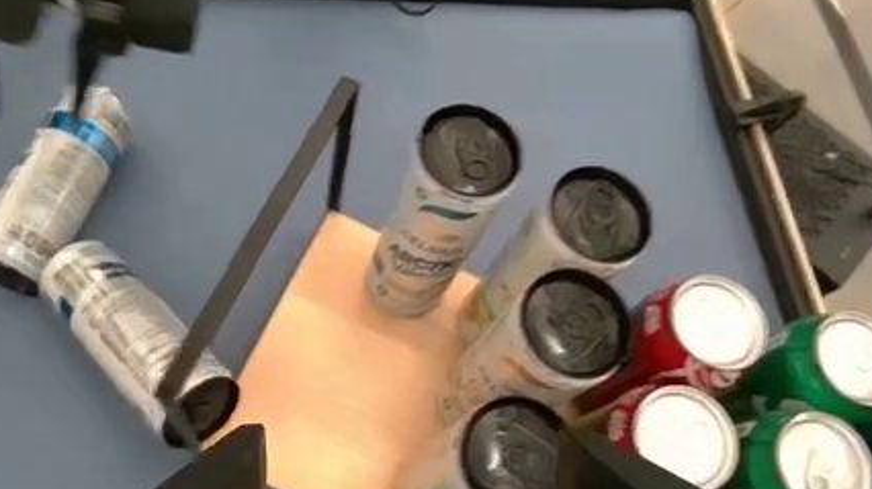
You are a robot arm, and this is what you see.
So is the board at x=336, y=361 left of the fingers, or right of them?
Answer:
Left
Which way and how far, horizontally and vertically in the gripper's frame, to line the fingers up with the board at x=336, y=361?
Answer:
0.9 inches to the left, 4.4 inches down
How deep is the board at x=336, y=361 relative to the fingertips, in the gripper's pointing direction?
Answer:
Approximately 12.5 inches
